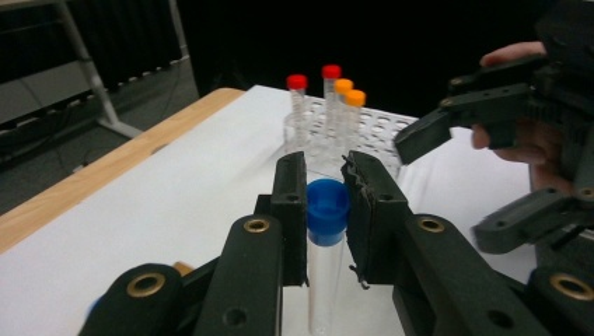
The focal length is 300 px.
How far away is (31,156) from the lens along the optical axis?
152.1cm

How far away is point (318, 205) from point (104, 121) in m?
1.977

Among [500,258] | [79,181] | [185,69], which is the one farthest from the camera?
[185,69]

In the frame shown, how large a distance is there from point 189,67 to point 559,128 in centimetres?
258.1

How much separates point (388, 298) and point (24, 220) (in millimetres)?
451

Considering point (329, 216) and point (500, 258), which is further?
point (500, 258)

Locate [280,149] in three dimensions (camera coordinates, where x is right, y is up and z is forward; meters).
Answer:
(-0.023, 0.029, 0.465)

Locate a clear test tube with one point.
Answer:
[322, 279]

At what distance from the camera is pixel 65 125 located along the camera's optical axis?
1752 mm

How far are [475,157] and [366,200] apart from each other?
433 millimetres

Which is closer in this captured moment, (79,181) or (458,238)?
(458,238)

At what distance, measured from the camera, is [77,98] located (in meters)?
1.912

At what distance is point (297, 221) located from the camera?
78 mm

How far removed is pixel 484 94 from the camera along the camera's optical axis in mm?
197

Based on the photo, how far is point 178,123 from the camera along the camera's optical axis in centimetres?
57.2

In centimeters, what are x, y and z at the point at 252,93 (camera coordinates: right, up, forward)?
(-8.8, 15.3, 62.0)

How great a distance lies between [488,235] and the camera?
13.7cm

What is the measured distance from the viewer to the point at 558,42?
0.172 m
